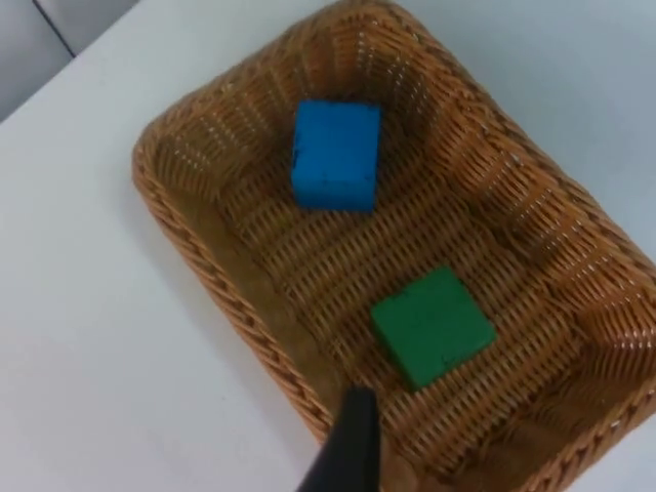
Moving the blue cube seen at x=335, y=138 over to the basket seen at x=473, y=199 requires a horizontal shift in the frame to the right.
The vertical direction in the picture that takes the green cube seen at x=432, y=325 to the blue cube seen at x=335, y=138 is up.
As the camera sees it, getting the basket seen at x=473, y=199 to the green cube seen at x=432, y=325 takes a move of 3.7 centimeters left, 7.3 centimeters down and 6.9 centimeters back.
